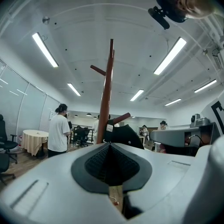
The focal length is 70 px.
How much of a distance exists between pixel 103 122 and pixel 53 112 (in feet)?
13.065

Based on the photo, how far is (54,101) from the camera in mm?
2741

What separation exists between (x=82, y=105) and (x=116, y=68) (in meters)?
3.249

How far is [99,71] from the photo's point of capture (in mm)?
273

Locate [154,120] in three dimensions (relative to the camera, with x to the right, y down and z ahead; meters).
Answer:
(3.313, 0.673, 4.679)

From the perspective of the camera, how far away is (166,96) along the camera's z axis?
3.702 m

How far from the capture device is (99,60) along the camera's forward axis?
83.47 inches

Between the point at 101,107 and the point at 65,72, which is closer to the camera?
the point at 101,107

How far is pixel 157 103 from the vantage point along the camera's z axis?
15.481 feet

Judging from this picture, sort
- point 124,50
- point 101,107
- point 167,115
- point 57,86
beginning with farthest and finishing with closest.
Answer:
1. point 167,115
2. point 57,86
3. point 124,50
4. point 101,107

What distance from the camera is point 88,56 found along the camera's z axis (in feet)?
6.231

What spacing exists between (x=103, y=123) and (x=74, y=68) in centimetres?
337.1

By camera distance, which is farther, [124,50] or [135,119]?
[135,119]

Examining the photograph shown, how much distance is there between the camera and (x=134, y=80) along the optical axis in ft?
9.966

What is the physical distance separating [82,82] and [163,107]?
6337 millimetres

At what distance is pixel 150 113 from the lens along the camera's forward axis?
4621 mm

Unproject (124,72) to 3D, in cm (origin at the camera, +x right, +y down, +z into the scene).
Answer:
(55.7, -175.0, 263.6)
